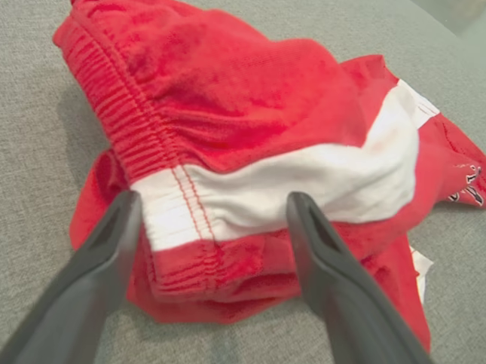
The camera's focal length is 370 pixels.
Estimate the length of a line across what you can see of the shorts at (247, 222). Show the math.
True size ≈ 10.9 cm
Edges: (219, 323), (300, 39)
Apparent size = √((300 - 219)² + (323 - 39)²) = 295 px
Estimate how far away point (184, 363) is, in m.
0.138
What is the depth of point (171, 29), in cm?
12.2
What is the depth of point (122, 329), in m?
0.137
